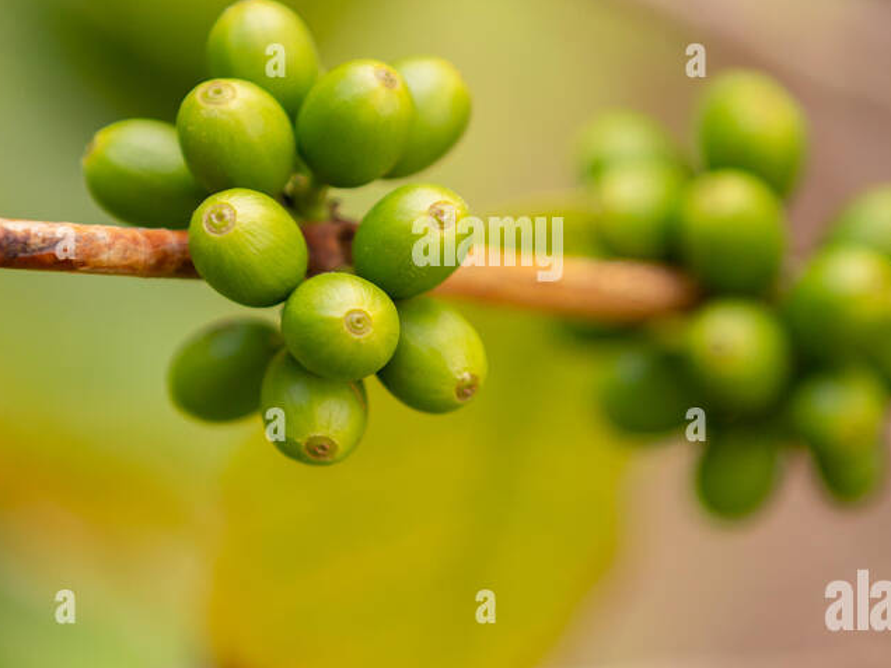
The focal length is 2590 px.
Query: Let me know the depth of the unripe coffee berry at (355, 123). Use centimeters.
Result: Around 27.6 centimeters
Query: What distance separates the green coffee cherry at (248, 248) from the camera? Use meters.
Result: Around 0.266 meters
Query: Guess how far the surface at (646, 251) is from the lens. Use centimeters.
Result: Around 34.2 centimeters
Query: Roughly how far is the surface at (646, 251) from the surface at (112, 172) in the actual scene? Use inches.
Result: Around 3.3 inches
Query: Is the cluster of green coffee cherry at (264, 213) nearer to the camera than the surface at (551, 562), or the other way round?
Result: The cluster of green coffee cherry at (264, 213)
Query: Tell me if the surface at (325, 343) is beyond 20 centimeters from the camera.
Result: Yes
